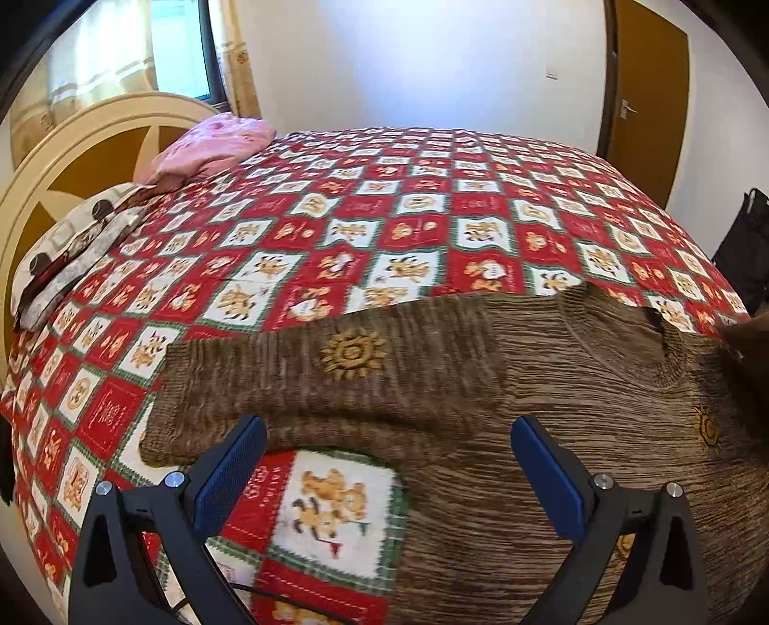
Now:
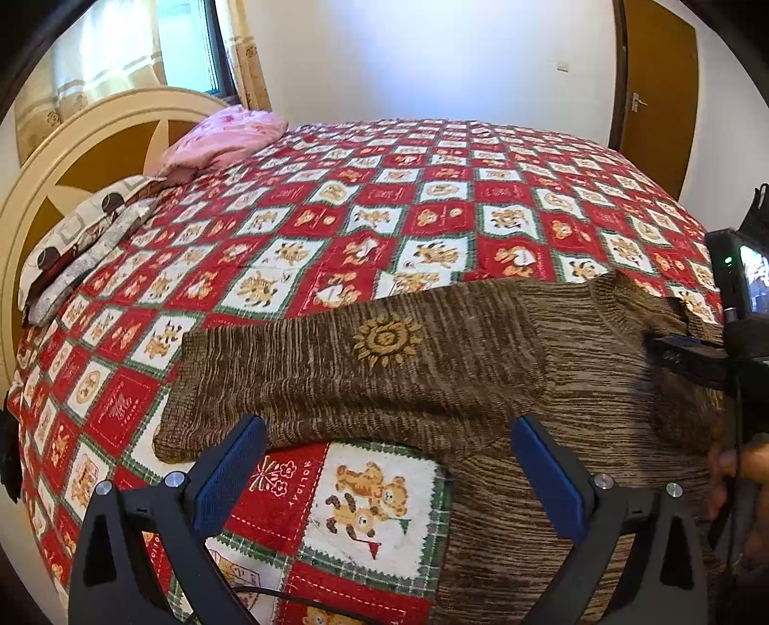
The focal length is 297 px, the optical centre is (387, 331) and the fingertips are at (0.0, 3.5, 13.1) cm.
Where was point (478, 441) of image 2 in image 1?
[434, 451]
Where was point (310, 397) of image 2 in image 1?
[280, 408]
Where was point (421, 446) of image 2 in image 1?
[379, 455]
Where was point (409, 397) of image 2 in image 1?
[369, 409]
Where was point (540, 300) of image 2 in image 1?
[506, 314]
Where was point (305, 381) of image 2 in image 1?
[276, 392]
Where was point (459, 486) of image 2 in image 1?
[413, 494]
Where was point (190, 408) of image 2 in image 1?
[173, 415]
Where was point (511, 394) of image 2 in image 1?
[468, 407]
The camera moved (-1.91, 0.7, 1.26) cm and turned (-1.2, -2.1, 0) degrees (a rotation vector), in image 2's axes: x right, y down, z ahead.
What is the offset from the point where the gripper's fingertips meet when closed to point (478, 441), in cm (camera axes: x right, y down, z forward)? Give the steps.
Same point in image 1: (434, 451)
Lens distortion: too large to triangulate
Depth ≈ 16.8 cm
Right of the camera ≈ 5.6 cm
Down from the camera ≈ 6.8 cm
Offset = (right, down, depth) - fingertips = (5.6, 6.8, 16.8) - (0.0, 3.5, 13.1) = (5.6, 3.3, 3.7) cm
Between the fingers? no
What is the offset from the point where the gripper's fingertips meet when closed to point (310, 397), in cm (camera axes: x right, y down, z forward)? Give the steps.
Same point in image 1: (280, 408)
Lens distortion: too large to triangulate
Depth ≈ 20.2 cm
Right of the camera ≈ -5.5 cm
Down from the camera ≈ 4.7 cm
Offset = (right, down, depth) - fingertips = (-5.5, 4.7, 20.2) - (0.0, 3.5, 13.1) = (-5.5, 1.2, 7.1) cm
Between the fingers? no
